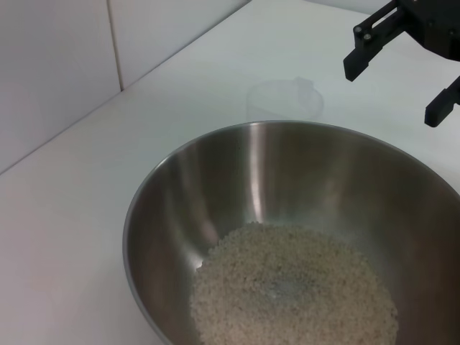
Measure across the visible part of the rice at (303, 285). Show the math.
True size ~ 14.2 cm
Edges: (193, 285), (382, 285)
Size in pixels = 382 - 193 = 189 px
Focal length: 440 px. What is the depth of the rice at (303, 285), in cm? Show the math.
Depth = focal length * true size / size in pixels = 440 * 14.2 / 189 = 33.1 cm
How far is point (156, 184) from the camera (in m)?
0.305
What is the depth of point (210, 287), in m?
0.333
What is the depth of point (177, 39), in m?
0.614
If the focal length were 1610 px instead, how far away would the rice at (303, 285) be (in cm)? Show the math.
Depth = focal length * true size / size in pixels = 1610 * 14.2 / 189 = 121.0 cm
